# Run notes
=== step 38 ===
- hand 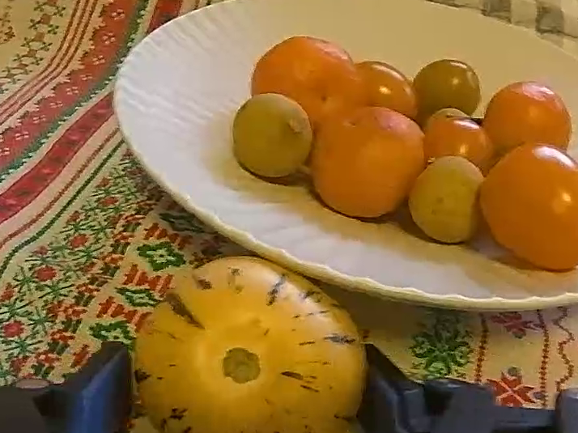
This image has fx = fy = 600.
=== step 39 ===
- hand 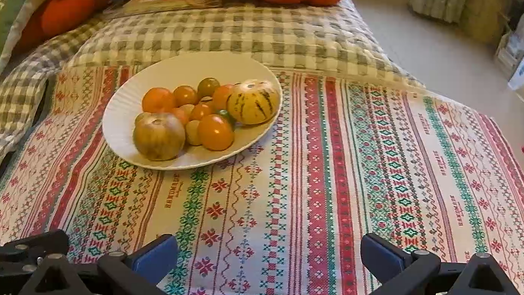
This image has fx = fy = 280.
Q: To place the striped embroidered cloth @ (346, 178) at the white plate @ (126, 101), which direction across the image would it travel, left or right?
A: Left
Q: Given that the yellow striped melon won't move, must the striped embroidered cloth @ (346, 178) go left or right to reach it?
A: Left
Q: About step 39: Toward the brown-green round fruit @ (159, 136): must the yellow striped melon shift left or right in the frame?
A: Left
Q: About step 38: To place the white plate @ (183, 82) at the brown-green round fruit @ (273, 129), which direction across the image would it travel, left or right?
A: Right
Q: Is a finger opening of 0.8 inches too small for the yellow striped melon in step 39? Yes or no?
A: Yes
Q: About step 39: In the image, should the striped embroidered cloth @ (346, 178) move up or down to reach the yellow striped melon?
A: Up
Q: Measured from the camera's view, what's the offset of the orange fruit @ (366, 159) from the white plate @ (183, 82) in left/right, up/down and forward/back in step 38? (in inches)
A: Right by 2.4 inches, down by 1.3 inches and back by 1.7 inches
